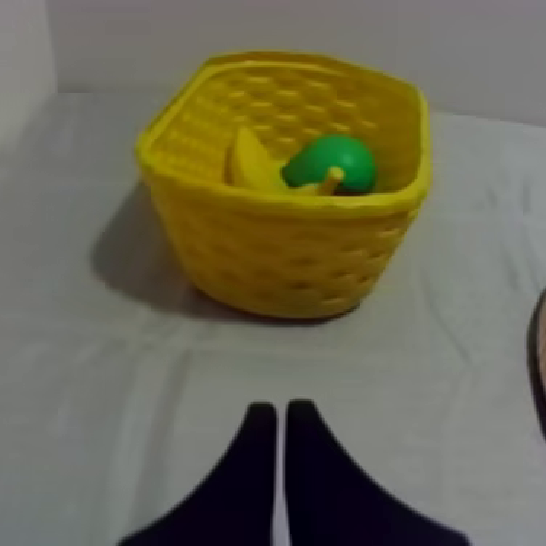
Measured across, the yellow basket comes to 167 mm.
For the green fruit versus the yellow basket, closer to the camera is the yellow basket.
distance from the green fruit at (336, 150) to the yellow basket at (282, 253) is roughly 153 mm
